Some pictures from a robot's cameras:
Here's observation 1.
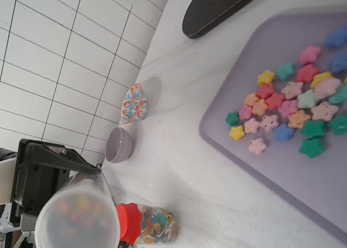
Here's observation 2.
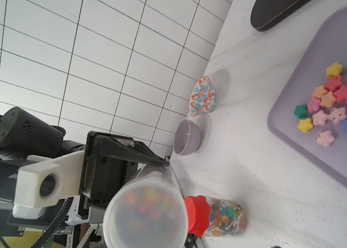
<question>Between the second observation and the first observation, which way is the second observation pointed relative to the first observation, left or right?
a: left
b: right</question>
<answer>a</answer>
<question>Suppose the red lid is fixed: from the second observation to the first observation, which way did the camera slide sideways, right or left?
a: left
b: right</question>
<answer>b</answer>
